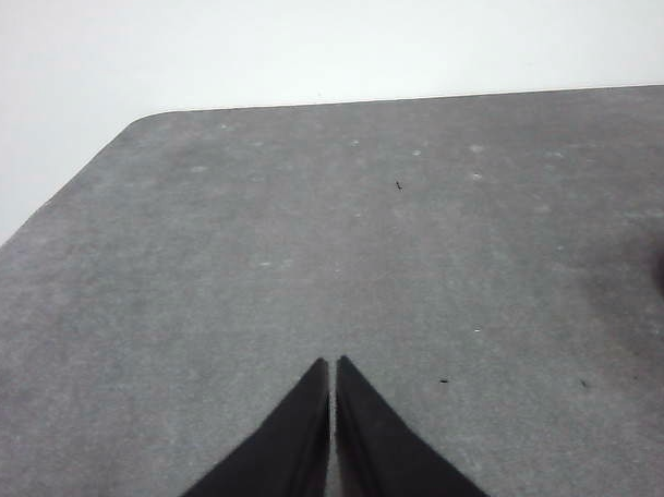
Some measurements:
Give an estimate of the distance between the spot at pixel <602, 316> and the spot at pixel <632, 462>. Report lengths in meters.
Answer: They're about 0.102 m apart.
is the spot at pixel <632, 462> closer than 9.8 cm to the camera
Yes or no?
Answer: no
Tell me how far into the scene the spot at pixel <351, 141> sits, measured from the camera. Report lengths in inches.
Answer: Looks like 22.6 in.
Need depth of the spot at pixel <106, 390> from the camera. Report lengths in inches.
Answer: It's roughly 10.8 in from the lens.
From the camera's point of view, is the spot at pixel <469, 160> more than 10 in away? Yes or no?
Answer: yes
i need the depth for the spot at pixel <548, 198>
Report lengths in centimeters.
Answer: 43.1 cm from the camera.
